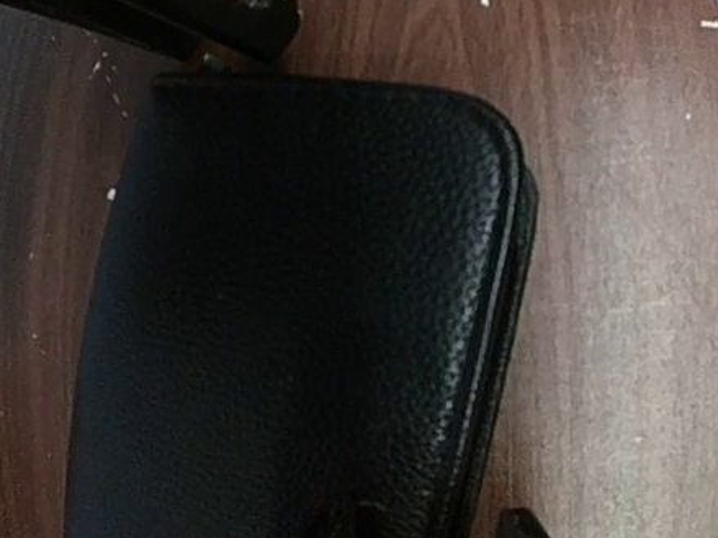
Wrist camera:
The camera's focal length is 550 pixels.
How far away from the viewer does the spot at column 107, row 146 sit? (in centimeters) 16.4 cm
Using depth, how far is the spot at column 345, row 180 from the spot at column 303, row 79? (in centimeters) 2.6 cm
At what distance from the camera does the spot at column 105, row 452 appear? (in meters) 0.116 m
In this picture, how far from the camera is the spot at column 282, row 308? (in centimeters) 10.5 cm
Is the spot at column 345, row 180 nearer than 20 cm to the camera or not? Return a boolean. True
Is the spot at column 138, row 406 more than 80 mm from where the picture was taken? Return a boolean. True
